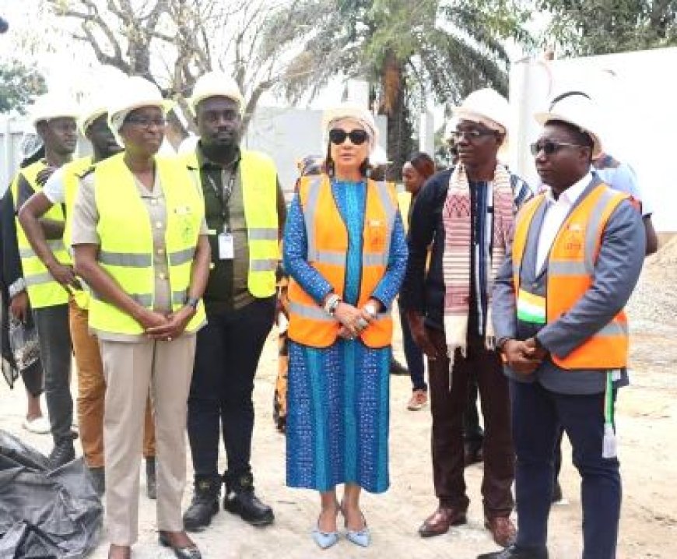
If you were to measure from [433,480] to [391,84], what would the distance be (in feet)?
55.5

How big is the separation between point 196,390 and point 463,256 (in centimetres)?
143

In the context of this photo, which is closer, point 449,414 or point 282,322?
point 449,414

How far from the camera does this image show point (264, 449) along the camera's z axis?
5348 millimetres

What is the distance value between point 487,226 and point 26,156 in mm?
2987

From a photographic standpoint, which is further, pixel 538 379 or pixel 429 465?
pixel 429 465

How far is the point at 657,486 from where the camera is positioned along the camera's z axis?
185 inches

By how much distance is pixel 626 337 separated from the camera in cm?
314

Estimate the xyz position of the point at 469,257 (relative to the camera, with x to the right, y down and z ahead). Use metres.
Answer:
(0.61, -0.10, 3.85)

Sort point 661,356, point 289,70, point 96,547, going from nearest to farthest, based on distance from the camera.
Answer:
point 96,547, point 661,356, point 289,70

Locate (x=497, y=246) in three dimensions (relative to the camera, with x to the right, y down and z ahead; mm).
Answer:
(737, -153, 3840)

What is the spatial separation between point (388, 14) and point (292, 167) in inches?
199

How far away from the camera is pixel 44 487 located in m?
3.78

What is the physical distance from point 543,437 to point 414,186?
11.6 ft

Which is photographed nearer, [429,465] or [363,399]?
[363,399]

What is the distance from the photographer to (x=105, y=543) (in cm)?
381

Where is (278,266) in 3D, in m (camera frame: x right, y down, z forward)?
(-0.34, -0.07, 4.73)

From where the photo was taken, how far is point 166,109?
12.1 feet

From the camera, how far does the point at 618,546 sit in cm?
391

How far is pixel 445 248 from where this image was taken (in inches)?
153

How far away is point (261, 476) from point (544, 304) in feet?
7.71

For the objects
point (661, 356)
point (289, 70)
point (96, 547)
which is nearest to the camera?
point (96, 547)

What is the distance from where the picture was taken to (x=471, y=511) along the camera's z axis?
430 centimetres
